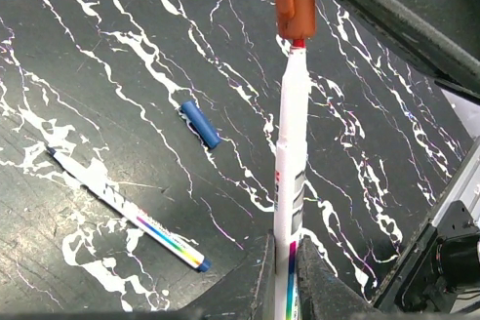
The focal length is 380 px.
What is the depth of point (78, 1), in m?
0.289
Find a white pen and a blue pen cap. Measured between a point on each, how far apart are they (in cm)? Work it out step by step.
White pen: at (93, 180), depth: about 25.7 cm
Blue pen cap: at (203, 127), depth: about 31.3 cm
Difference in the image plane: about 7.7 cm
Depth difference = 31.3 - 25.7 = 5.6 cm
Distance = sqrt(difference in the image plane^2 + depth difference^2) = sqrt(7.7^2 + 5.6^2) = 9.5 cm
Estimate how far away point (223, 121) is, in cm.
33.7
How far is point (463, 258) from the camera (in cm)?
41.8
